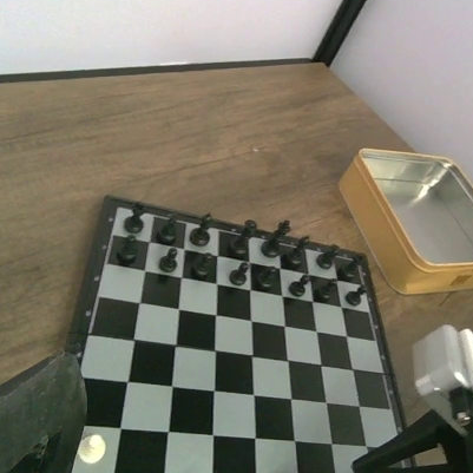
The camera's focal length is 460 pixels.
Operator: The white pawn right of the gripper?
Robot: no
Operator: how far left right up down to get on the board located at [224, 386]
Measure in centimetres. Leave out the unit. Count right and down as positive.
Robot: (-4.2, +19.5)
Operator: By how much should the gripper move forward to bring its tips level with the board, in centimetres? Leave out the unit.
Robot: 19.0
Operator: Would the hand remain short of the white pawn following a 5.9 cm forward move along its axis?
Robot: yes
